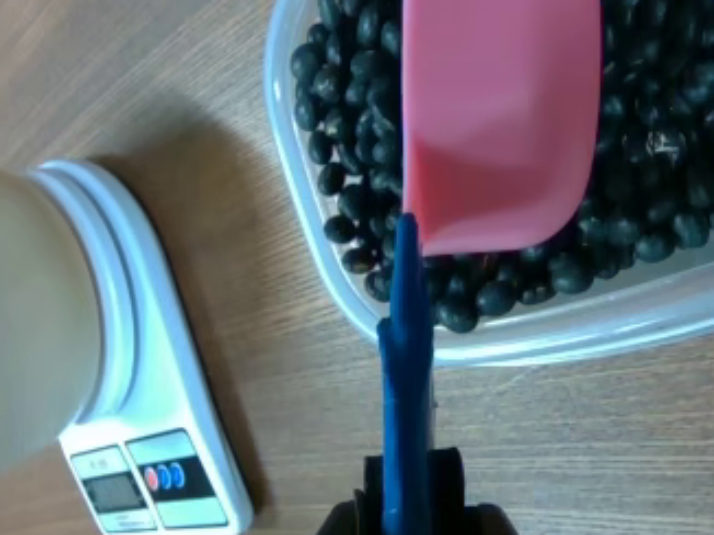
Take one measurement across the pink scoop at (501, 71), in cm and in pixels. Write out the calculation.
Actual size ≈ 3.6 cm
Edges: (404, 71), (599, 71)
Size in the image = 599 - 404 = 195 px
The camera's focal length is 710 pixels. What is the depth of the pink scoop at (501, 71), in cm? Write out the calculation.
Distance from the camera = focal length × actual size / size in the image = 710 × 3.6 / 195 = 13.1 cm
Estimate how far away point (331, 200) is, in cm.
19.3
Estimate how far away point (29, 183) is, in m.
0.35
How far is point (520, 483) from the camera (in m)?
0.26
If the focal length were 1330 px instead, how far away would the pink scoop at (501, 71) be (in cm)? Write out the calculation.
Distance from the camera = focal length × actual size / size in the image = 1330 × 3.6 / 195 = 24.6 cm
